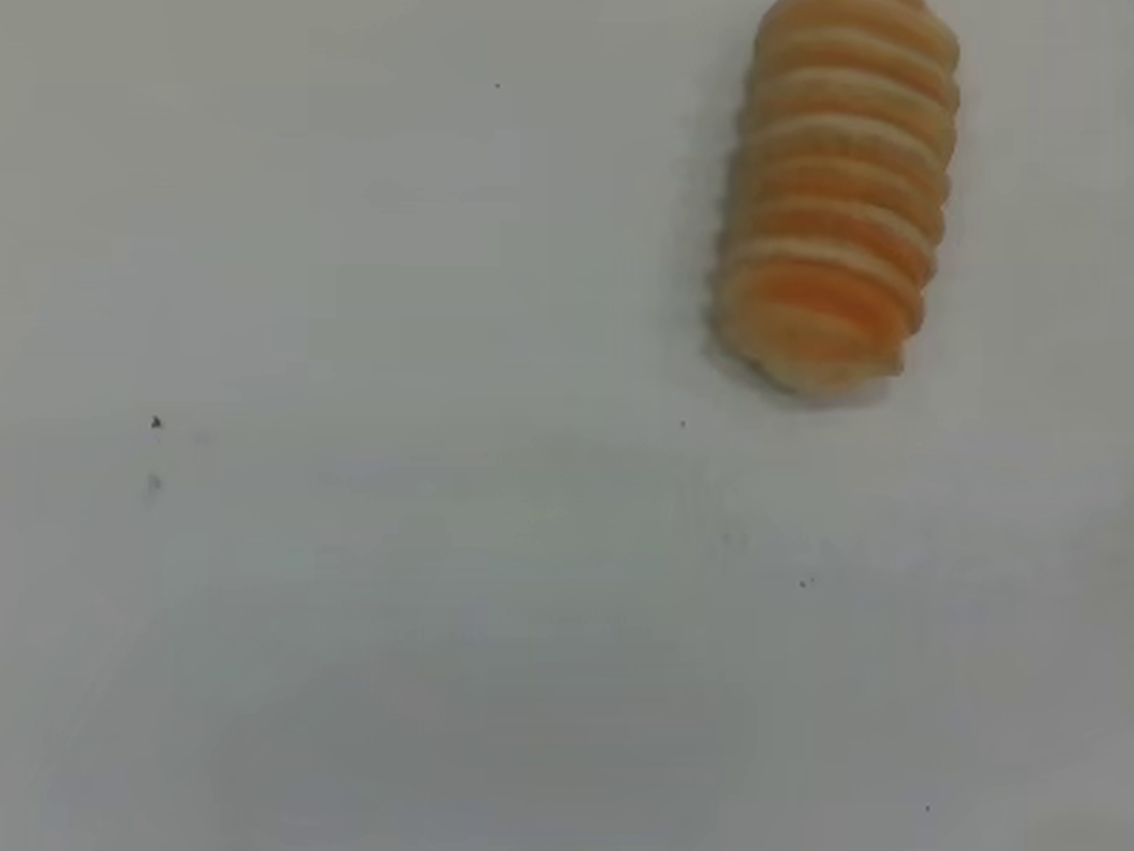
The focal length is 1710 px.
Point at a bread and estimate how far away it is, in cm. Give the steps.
Pixel: (846, 127)
Edges: (733, 165), (946, 198)
Apparent size = sqrt((946 - 733)^2 + (198 - 165)^2) = 216 px
Actual size ≈ 6.4 cm
Depth = focal length * actual size / apparent size = 1710 * 6.4 / 216 = 50.7 cm
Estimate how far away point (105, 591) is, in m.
0.481
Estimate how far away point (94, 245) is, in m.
0.535
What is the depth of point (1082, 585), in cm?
48.0
